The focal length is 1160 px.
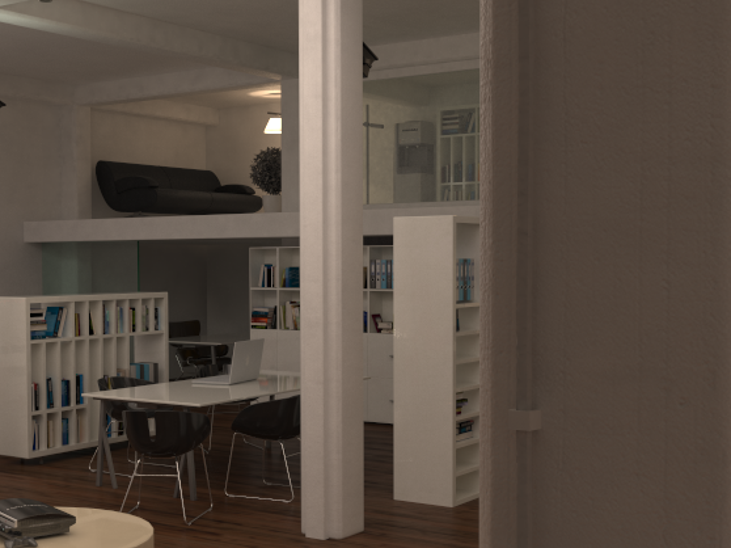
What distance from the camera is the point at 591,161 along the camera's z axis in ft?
5.43

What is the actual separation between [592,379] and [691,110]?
1.27ft

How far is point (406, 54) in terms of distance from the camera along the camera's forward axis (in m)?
16.4

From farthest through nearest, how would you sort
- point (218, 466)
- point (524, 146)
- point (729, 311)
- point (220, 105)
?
point (220, 105) → point (218, 466) → point (524, 146) → point (729, 311)

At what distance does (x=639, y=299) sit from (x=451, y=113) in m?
14.8

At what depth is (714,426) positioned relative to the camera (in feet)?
5.15

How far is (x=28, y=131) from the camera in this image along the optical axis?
19380 mm

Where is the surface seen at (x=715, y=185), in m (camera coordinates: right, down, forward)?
(0.46, -0.12, 1.57)

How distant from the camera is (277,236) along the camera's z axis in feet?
54.2

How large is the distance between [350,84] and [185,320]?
13.9 metres

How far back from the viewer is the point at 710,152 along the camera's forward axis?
5.15 ft

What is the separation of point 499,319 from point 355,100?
8.08 metres

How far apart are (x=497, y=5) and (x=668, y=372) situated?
0.58 m

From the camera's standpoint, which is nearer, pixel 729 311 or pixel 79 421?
pixel 729 311

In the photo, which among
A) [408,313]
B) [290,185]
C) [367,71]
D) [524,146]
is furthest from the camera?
[290,185]

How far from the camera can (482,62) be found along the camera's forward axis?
177 cm

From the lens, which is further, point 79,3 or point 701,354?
point 79,3

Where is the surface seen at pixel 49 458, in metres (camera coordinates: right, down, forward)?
(-3.70, 2.15, 13.32)

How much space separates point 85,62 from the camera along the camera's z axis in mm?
17550

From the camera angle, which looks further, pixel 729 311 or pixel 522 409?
pixel 522 409

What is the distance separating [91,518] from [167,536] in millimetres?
1964

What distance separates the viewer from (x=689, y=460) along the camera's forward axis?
1587 mm

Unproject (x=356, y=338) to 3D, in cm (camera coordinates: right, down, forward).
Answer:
(-7, 54, 969)
